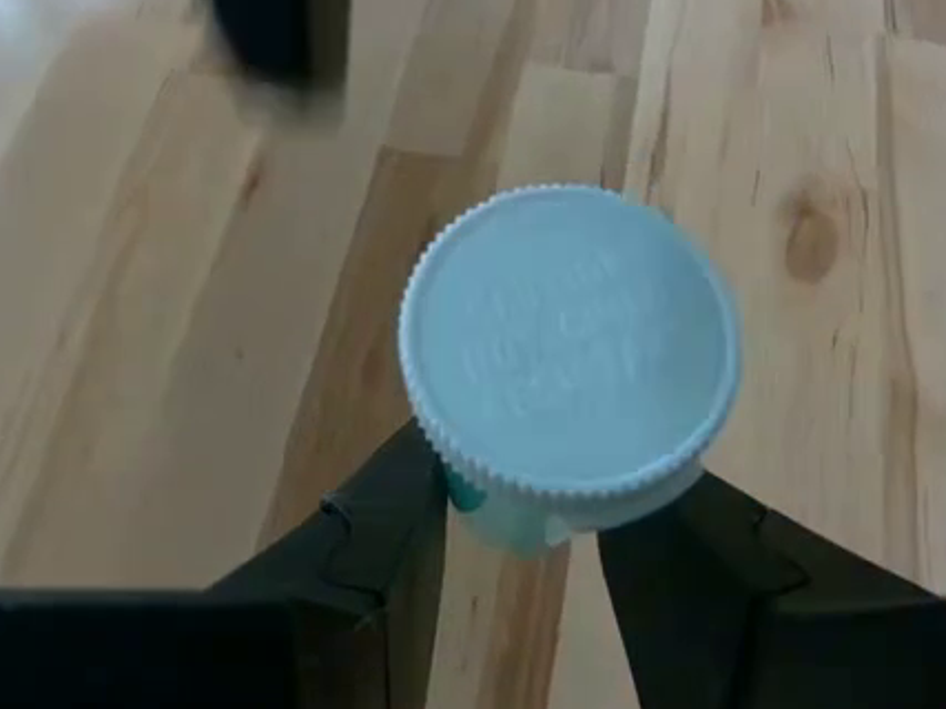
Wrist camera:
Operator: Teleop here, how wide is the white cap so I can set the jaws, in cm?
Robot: 2.8
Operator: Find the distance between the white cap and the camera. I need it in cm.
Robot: 6.0
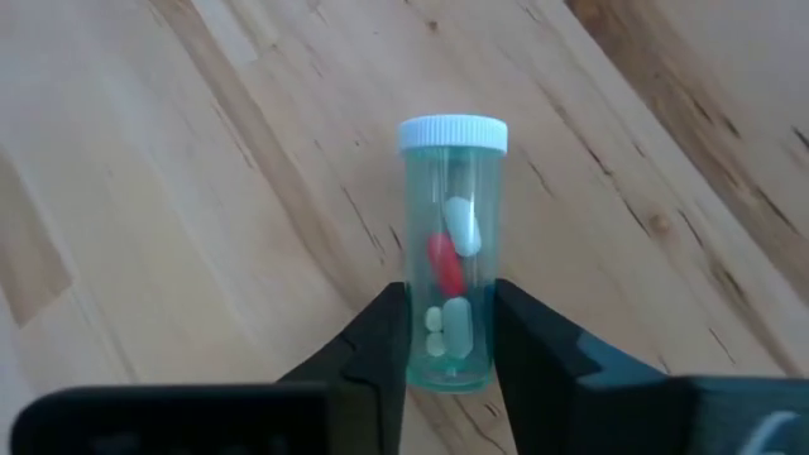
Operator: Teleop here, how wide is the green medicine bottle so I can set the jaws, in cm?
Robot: 2.2
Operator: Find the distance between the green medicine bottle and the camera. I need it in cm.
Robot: 8.9
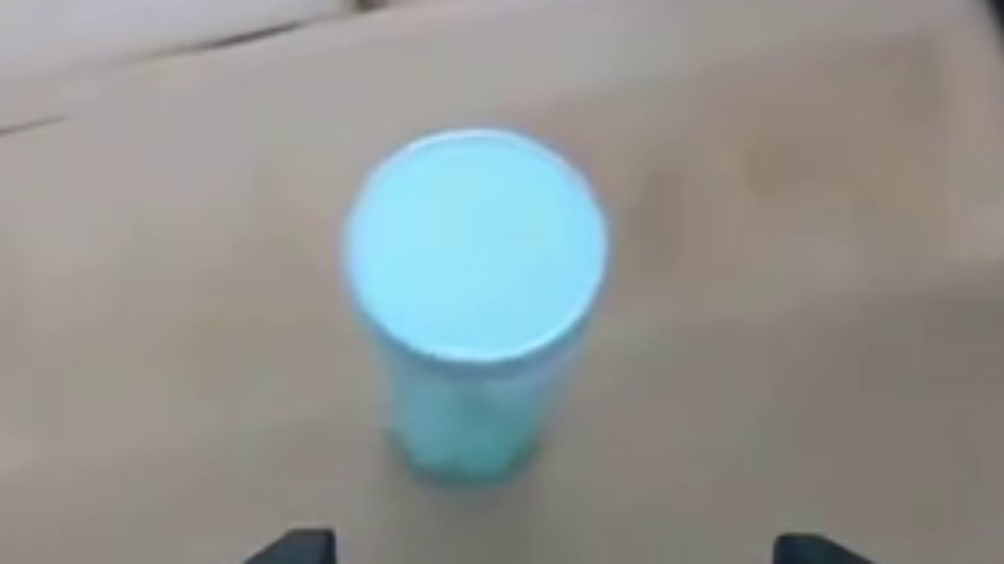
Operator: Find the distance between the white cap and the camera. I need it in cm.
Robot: 11.5
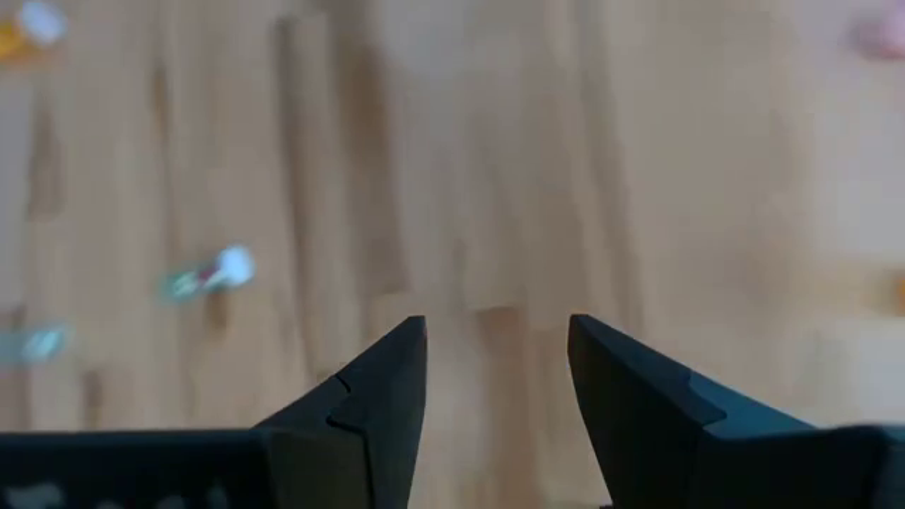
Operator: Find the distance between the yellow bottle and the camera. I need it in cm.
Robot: 35.5
